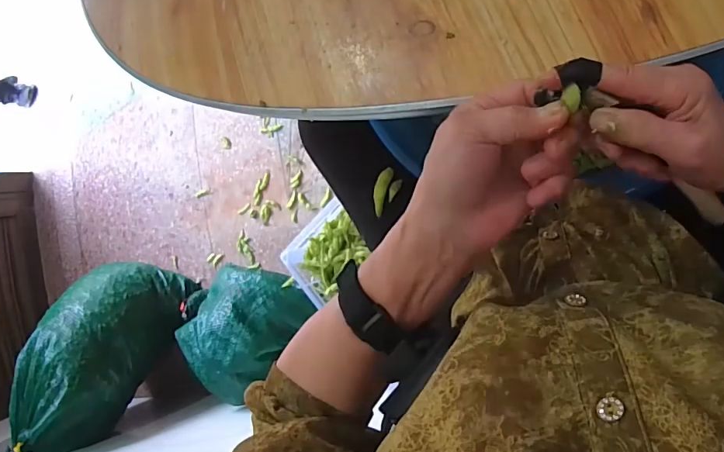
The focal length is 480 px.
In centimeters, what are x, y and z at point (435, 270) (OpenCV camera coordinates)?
(4.4, 2.7, 28.6)

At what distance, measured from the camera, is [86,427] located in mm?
1030

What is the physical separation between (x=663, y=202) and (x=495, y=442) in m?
0.341

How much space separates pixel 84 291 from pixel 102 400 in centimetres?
32.7

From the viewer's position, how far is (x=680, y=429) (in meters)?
0.145

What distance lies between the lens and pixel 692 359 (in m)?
0.174

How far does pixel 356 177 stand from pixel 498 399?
0.393 meters

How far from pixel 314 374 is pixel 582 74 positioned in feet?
0.823

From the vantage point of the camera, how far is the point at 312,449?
28.3 cm

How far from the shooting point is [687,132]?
0.214 meters

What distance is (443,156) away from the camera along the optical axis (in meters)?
0.266

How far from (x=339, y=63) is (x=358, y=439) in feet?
0.893

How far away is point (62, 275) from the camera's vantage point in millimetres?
1837

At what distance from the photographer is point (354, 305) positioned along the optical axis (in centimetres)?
30.2

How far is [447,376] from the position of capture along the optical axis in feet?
0.728

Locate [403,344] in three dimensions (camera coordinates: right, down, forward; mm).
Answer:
(25, 73, 287)

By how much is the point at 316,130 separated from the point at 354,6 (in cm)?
23.7

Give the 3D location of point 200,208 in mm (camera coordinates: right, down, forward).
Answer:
(-501, -61, 1409)
